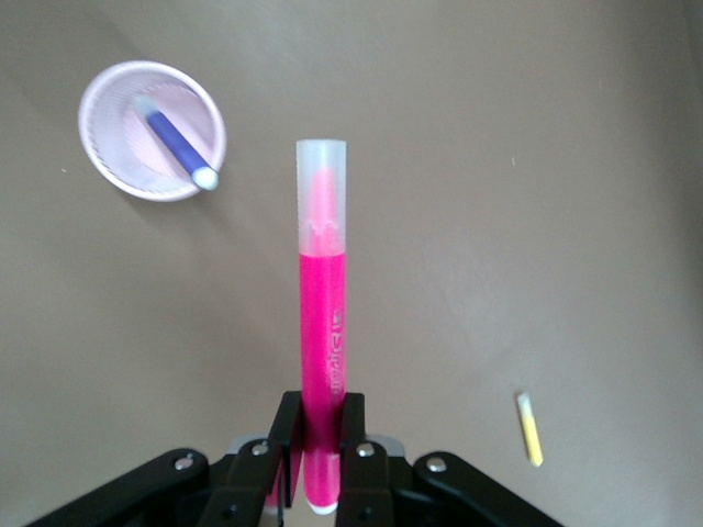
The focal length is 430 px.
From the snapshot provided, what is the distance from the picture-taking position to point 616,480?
0.709 m

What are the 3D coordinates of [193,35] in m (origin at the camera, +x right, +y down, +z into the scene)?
(-0.137, -0.196, 0.359)

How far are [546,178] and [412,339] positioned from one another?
24.6 cm

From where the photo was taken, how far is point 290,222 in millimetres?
432

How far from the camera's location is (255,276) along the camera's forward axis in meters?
0.439

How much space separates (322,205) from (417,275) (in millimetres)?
376

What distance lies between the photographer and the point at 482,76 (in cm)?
43.6

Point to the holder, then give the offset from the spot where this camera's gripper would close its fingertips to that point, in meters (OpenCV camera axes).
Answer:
[111,103], offset (-0.163, -0.175, 0.138)

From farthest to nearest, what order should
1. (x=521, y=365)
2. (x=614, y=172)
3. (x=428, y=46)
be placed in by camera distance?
(x=521, y=365) → (x=614, y=172) → (x=428, y=46)

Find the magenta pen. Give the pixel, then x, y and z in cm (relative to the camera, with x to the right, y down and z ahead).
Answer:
(322, 307), at (-1.0, 1.3, 12.9)

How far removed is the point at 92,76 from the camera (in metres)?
0.349

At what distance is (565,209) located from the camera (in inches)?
20.20

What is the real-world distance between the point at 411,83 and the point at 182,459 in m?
0.399

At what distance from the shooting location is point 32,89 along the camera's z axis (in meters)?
0.342

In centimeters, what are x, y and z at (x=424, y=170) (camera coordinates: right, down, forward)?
(7.5, -10.0, 45.1)

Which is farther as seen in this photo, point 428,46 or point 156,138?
point 428,46

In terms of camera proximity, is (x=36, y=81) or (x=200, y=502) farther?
(x=36, y=81)

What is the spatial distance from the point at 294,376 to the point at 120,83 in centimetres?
33.4

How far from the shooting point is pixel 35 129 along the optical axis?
1.151 ft
